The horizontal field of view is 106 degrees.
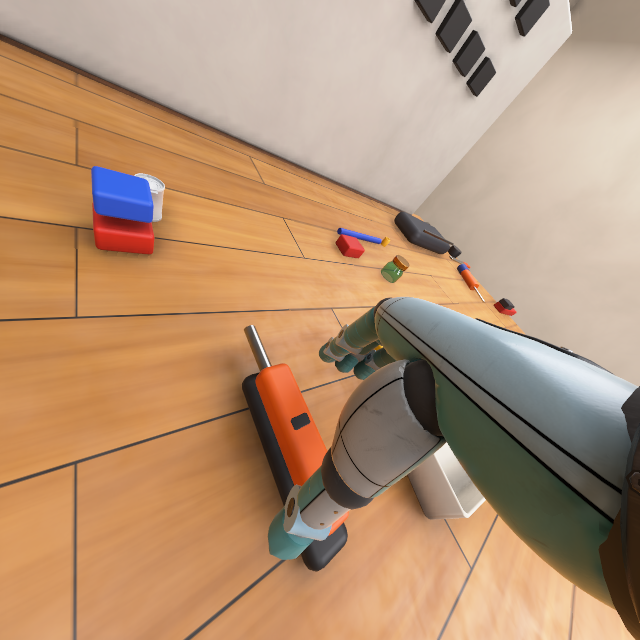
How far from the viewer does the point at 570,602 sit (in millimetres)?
331

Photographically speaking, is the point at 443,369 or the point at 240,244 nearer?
the point at 443,369

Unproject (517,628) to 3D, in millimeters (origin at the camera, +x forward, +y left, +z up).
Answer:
(272, -224, -350)

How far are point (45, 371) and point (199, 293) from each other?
0.156 metres

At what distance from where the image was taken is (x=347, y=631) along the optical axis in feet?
0.646

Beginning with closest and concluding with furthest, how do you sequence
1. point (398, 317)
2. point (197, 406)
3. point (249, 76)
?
1. point (398, 317)
2. point (197, 406)
3. point (249, 76)

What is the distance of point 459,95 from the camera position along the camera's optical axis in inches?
33.01

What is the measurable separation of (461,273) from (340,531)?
1.137 metres

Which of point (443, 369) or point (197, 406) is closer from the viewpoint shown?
point (443, 369)

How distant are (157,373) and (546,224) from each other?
2299mm

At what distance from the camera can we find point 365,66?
0.656 meters

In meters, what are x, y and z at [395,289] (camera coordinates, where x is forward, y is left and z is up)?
(0.637, -0.201, 0.081)

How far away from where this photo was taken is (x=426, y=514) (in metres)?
0.290

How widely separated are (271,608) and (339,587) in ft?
0.207

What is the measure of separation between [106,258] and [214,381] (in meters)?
0.192

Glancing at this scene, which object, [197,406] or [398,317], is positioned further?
[197,406]

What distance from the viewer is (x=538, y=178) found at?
1.638 m

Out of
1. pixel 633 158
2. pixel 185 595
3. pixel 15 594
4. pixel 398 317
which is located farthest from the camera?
pixel 633 158

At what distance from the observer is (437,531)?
291 millimetres

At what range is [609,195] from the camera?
141.1 centimetres

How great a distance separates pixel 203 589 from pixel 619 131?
250.9 centimetres

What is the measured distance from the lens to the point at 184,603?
0.163m

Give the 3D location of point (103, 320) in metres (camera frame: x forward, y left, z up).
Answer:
(0.238, 0.215, -0.001)
